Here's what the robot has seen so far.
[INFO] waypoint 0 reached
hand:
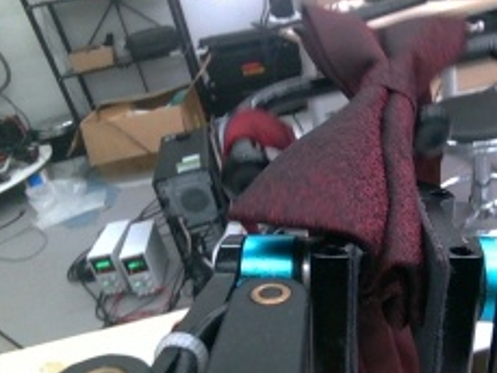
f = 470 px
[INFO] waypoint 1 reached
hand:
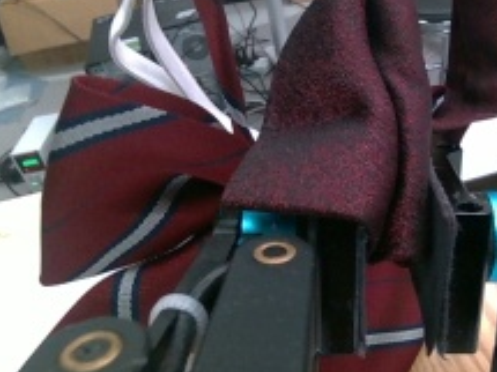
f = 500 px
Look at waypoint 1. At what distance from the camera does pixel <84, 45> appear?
2.20 m.
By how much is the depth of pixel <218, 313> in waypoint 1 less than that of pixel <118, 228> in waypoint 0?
1.57 m.
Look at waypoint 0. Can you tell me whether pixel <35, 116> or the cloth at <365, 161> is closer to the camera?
The cloth at <365, 161>.
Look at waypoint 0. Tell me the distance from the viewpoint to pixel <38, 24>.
2.52 m.
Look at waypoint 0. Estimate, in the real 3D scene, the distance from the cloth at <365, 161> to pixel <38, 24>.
2.75 m.
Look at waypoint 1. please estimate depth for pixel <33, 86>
2.19 m.
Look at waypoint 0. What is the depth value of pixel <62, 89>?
2.70 m.
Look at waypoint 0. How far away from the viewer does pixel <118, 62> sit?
2.69 m.
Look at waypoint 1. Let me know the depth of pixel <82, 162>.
0.12 m.
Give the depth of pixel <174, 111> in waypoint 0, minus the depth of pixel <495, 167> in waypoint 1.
1.99 m.
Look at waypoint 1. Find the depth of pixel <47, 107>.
2.01 m.
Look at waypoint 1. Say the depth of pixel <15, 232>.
0.34 m.
